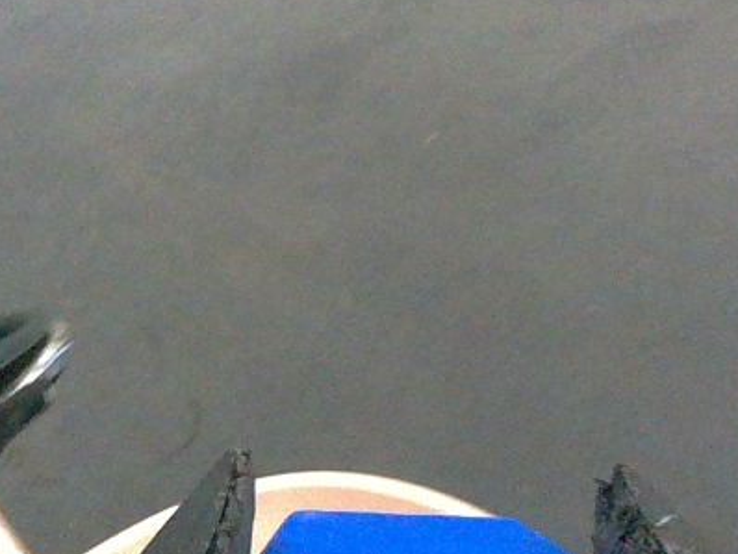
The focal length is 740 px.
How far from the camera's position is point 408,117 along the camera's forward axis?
52.0 cm

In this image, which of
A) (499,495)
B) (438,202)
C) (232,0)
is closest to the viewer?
(499,495)

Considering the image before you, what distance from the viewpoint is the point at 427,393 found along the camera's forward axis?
1.279 ft

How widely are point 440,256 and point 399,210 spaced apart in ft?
0.15

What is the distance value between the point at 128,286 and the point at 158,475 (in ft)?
0.43

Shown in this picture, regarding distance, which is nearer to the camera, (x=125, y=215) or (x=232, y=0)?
(x=125, y=215)

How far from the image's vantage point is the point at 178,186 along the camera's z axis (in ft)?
1.69

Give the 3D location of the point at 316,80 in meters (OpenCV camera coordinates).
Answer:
(-0.040, -0.151, 0.564)

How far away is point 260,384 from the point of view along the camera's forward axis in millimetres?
411

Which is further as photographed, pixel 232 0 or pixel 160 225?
pixel 232 0

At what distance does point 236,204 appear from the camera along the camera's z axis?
49.5cm

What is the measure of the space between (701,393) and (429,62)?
312mm

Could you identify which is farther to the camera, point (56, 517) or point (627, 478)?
point (56, 517)

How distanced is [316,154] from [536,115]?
152 mm

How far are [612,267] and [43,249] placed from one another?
369 mm

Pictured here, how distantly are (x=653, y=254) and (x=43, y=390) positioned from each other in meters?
0.33

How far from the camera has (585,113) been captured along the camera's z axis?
49.3 cm

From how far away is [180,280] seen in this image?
464 mm

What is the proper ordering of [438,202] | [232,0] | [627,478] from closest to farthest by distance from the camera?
[627,478], [438,202], [232,0]

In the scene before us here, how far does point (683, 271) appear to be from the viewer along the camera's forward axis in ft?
1.33

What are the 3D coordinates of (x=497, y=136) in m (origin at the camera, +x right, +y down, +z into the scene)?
(0.086, -0.094, 0.493)

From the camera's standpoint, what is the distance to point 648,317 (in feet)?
1.29

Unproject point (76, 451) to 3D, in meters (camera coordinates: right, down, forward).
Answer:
(-0.161, 0.096, 0.409)
